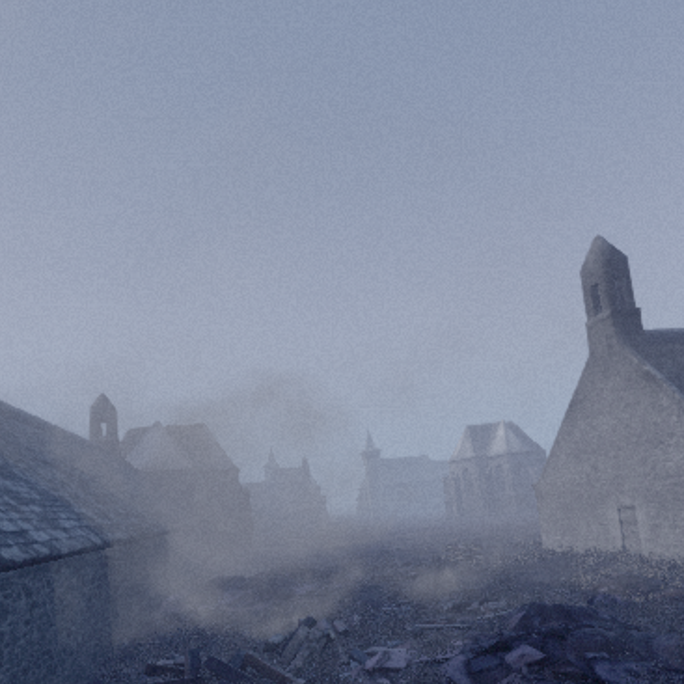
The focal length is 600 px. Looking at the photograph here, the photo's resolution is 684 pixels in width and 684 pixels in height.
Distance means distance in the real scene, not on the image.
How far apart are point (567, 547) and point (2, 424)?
75.4ft

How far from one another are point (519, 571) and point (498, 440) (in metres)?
55.9

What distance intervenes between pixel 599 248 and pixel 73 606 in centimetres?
2259

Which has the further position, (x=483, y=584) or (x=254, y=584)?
(x=254, y=584)

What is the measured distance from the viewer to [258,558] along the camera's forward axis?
42.5 m

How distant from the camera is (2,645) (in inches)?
328

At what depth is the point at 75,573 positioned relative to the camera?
12096 mm

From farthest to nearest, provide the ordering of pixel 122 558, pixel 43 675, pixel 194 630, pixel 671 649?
1. pixel 122 558
2. pixel 194 630
3. pixel 43 675
4. pixel 671 649

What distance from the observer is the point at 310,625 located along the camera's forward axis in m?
12.2

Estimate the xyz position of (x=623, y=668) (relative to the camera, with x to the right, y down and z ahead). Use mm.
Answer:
(4071, 4729, 7833)

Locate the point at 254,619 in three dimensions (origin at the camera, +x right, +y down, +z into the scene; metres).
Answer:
(-2.67, 8.61, 17.42)

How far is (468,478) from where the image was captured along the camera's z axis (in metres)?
75.8

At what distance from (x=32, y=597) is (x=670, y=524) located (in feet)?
64.3

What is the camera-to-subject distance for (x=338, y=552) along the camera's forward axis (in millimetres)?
39904

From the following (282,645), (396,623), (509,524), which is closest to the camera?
(282,645)

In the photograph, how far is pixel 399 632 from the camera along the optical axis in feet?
41.4

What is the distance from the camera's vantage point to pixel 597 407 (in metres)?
24.3

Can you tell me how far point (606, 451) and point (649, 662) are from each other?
16.9 meters

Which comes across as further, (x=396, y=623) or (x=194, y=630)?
(x=194, y=630)

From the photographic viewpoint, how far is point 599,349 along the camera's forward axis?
2422 cm

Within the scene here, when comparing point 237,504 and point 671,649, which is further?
point 237,504

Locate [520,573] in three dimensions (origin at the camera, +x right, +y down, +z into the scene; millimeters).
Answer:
(6777, 8808, 21157)

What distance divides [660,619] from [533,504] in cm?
6558
